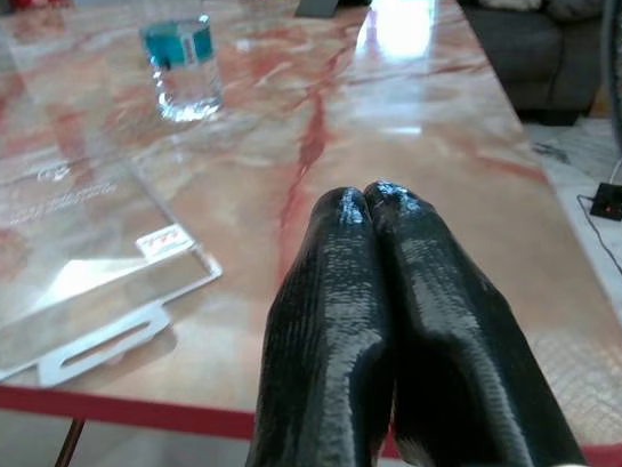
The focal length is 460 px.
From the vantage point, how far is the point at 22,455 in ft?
2.922

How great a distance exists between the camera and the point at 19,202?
26.9 centimetres

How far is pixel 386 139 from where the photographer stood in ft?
1.044

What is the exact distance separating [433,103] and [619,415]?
278mm

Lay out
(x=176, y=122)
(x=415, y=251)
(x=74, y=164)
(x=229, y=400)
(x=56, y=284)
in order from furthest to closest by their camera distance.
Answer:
(x=176, y=122)
(x=74, y=164)
(x=56, y=284)
(x=229, y=400)
(x=415, y=251)

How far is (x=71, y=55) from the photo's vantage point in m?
0.542

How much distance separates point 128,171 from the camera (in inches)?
11.62

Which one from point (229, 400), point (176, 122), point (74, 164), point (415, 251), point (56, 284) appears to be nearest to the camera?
point (415, 251)

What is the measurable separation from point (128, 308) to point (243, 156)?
14.3 centimetres

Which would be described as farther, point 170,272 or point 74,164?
point 74,164

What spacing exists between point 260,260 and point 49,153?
20.2 centimetres

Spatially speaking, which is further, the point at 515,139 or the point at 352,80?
the point at 352,80

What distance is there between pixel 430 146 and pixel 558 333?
0.541 ft

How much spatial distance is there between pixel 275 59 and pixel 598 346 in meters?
0.418

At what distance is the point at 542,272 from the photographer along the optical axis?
0.206 metres

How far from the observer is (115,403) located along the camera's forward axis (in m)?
0.165

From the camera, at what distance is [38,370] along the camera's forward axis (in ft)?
0.559

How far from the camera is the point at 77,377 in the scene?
170mm

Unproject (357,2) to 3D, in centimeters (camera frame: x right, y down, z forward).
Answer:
(7.3, -35.9, 71.6)

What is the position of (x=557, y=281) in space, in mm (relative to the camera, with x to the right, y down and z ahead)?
(110, 22, 200)

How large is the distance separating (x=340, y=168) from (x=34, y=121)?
262 mm

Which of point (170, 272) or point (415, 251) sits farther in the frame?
point (170, 272)

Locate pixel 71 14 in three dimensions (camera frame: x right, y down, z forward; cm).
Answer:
(-39.2, -35.8, 75.8)
